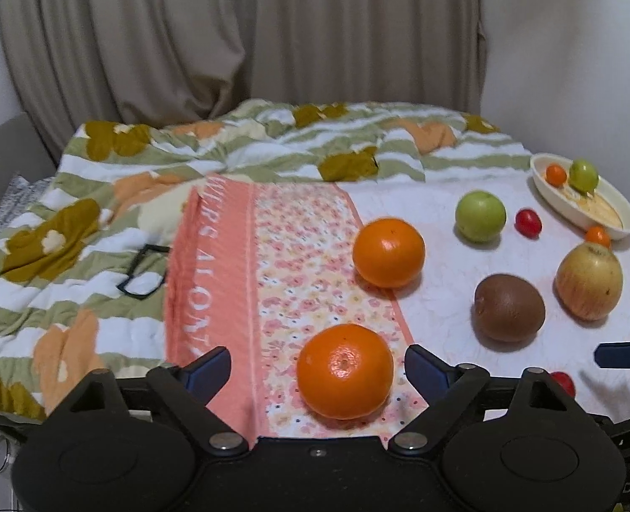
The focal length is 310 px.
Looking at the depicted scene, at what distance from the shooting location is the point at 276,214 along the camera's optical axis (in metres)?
0.34

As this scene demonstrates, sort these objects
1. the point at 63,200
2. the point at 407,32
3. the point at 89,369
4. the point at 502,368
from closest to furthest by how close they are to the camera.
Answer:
1. the point at 502,368
2. the point at 89,369
3. the point at 63,200
4. the point at 407,32

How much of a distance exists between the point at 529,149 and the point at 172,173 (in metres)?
1.32

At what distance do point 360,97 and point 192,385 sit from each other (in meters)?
1.50

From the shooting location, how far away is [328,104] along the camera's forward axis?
136.3 centimetres

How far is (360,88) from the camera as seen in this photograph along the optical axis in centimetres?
131.5

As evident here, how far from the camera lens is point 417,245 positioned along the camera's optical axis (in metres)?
0.23

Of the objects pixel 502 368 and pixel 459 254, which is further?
pixel 459 254

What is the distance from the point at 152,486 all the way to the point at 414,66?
1635 millimetres

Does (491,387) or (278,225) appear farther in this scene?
(278,225)

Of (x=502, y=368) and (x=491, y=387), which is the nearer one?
(x=491, y=387)

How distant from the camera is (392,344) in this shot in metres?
0.21

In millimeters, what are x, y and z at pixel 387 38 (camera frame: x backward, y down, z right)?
(-1145, -996, 321)

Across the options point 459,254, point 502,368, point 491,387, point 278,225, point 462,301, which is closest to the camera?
point 491,387

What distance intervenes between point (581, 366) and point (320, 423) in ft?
0.71

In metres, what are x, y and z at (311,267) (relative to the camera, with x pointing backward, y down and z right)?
(-0.277, 0.010, -0.003)

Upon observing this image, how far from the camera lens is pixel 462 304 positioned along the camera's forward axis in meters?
0.23

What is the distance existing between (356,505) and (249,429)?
15.5 centimetres

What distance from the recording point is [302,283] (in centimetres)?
26.2

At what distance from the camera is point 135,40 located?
0.87 metres

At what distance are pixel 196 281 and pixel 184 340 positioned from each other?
0.07m

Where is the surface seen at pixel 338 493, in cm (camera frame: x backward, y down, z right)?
(-4.4, 4.2, 0.4)

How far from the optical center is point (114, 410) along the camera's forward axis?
64mm
